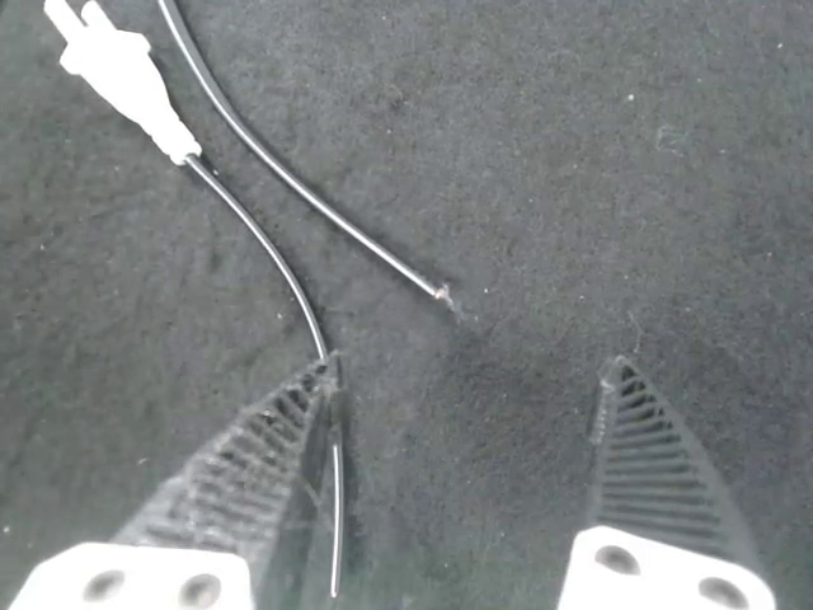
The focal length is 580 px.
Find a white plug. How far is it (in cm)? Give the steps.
Location: (108, 56)
Edge pixels: (104, 98), (149, 46)
Apparent size = sqrt((149 - 104)^2 + (98 - 46)^2) = 69 px
Actual size: about 2.0 cm
Depth = focal length * actual size / apparent size = 580 * 2.0 / 69 = 16.8 cm
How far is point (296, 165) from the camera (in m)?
0.168
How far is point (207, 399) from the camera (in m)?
0.163
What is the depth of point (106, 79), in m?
0.164
